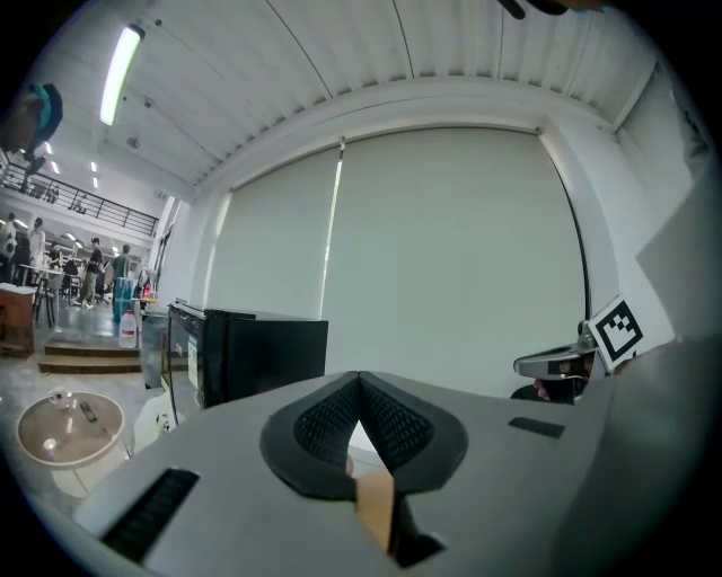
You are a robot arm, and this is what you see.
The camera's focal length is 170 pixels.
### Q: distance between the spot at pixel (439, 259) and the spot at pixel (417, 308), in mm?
288

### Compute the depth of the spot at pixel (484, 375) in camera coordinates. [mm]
696

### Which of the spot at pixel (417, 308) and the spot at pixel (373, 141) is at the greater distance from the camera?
spot at pixel (373, 141)

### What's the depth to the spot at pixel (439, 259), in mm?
854

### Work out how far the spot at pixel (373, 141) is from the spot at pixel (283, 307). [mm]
1507

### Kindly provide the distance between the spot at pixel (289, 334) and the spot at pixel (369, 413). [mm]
348

